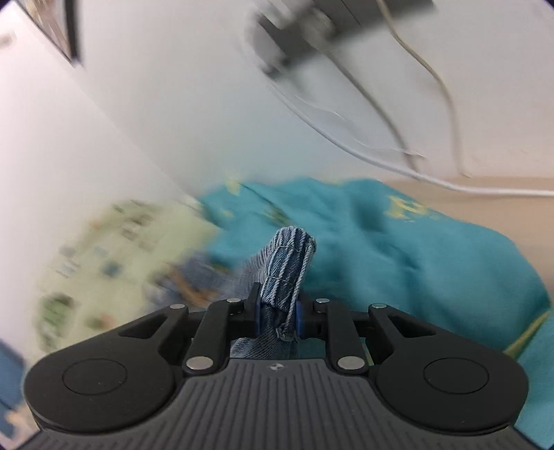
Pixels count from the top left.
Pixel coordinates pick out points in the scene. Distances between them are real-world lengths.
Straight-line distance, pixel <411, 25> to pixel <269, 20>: 0.152 meters.
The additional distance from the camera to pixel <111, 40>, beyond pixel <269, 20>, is 0.182 meters.
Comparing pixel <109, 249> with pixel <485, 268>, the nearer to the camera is pixel <485, 268>.
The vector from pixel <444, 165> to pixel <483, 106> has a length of 0.100 meters.
